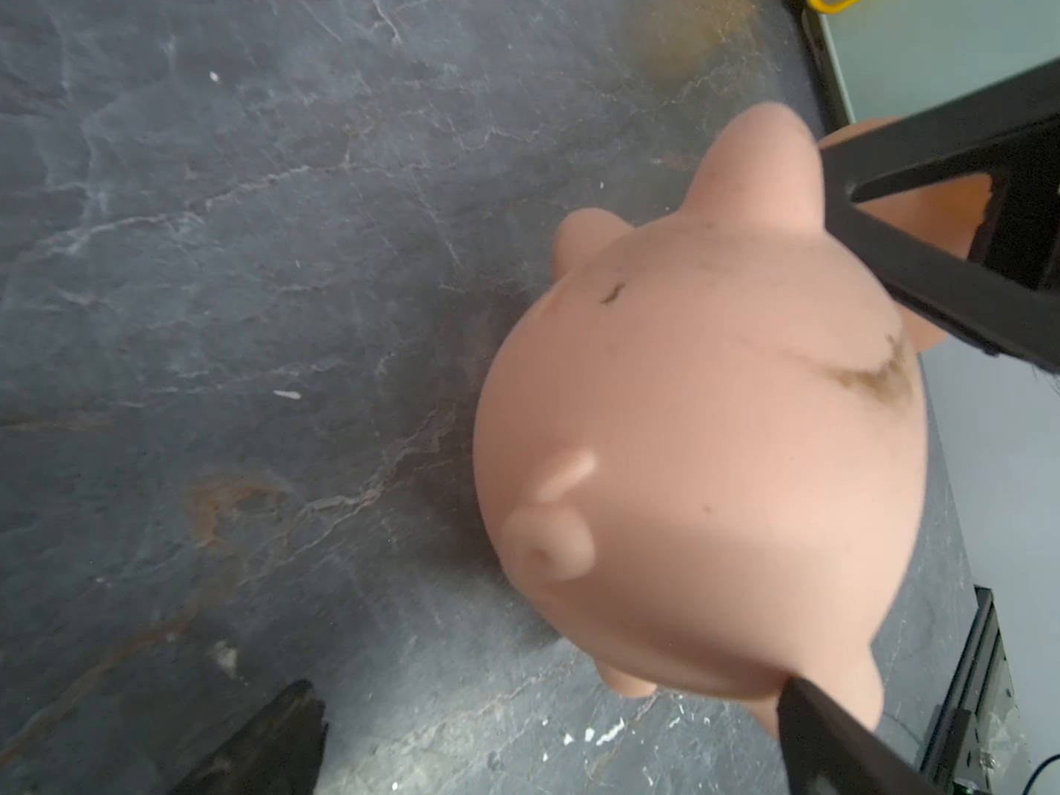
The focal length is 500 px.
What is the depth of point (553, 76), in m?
0.20
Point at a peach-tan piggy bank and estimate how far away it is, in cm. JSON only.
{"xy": [702, 428], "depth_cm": 8.0}
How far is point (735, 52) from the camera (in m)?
0.33
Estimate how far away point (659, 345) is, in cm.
8.4
